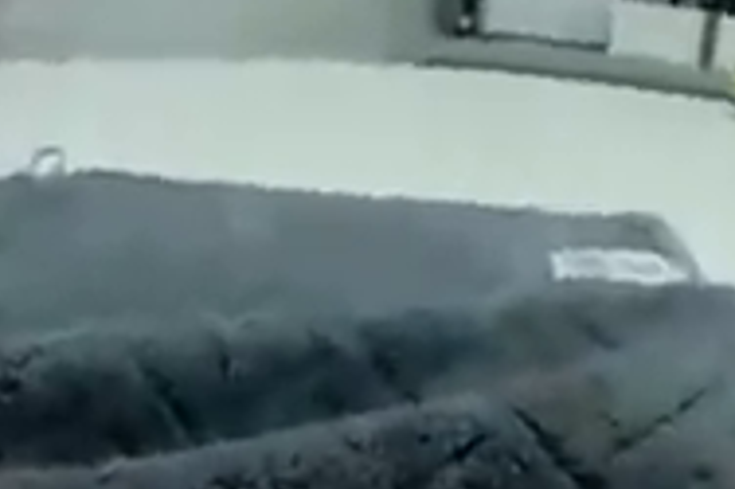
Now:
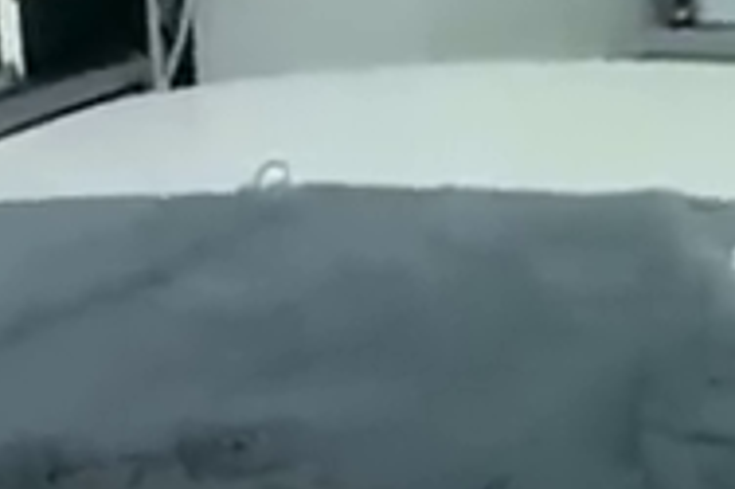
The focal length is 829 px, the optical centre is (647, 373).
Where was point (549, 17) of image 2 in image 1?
[333, 17]
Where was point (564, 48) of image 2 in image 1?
[346, 50]
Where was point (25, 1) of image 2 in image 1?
out of view
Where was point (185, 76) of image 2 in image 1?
out of view
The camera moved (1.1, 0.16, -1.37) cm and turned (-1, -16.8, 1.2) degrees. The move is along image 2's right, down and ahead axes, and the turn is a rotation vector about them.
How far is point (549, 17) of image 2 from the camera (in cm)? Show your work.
Same point in image 1: (333, 17)
Lens distortion: too large to triangulate
Depth by eye ≈ 256.5 cm
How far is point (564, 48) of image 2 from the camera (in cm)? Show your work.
Same point in image 1: (346, 50)
Lens distortion: too large to triangulate
Depth by eye ≈ 261.0 cm
